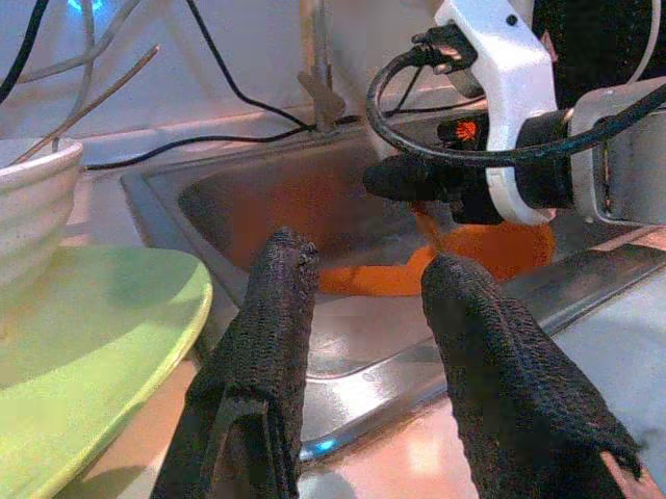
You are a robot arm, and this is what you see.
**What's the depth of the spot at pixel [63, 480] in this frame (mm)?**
106 mm, roughly.

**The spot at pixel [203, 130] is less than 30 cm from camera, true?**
No

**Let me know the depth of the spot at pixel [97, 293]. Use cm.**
Depth: 19.3 cm.

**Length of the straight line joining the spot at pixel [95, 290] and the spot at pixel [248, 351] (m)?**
They're about 0.162 m apart.

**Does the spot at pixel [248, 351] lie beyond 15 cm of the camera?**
No

